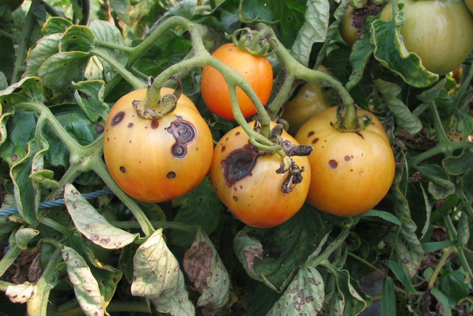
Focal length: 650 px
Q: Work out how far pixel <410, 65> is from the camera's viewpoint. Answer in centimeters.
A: 46 cm.
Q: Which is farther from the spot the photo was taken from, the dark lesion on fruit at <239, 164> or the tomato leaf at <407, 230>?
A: The tomato leaf.
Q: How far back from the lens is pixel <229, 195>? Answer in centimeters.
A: 43 cm.
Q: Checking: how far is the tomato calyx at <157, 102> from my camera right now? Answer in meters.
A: 0.40 m.
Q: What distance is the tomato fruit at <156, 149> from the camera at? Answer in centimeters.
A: 39 cm.
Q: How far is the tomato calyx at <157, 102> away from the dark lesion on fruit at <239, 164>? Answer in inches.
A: 3 in.
